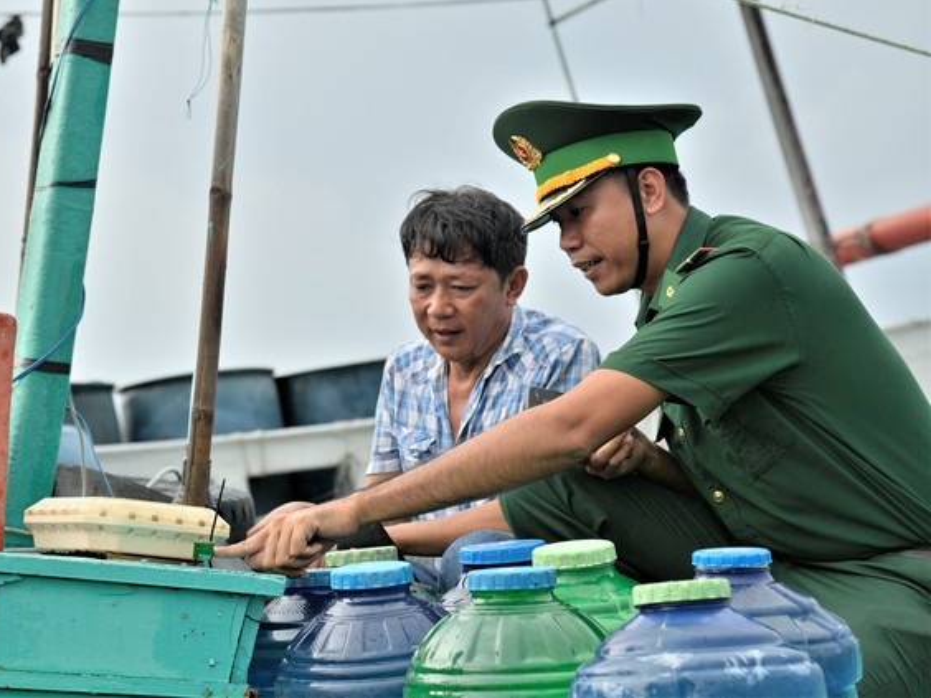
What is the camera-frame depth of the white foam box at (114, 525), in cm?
243.8
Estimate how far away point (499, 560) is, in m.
2.465
